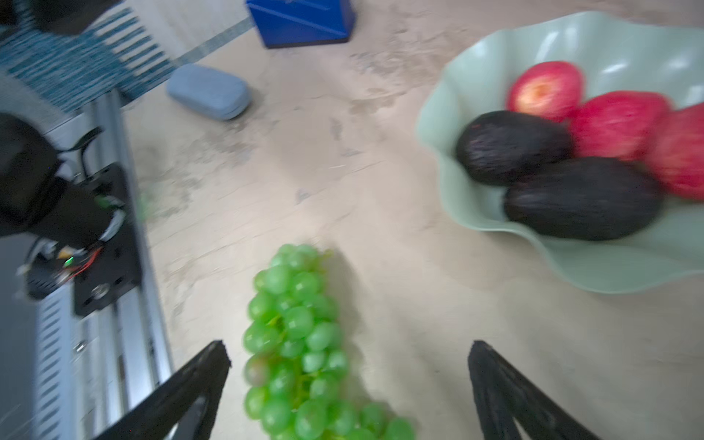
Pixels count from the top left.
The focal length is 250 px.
> How much farther forward along the gripper's pointing direction is the red fruit @ column 546, row 90 than the fingertips?
Approx. 6.3in.
> Along the approach direction, how far is the pale green fruit bowl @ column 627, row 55 past the fingertips?
Approx. 6.9in.
> Is the pale green fruit bowl positioned to the left or right of the gripper in this frame?
Right.
> With depth held fixed, what translation aligns the gripper with the red fruit @ column 546, row 90?
6.5in right, 3.3in up.
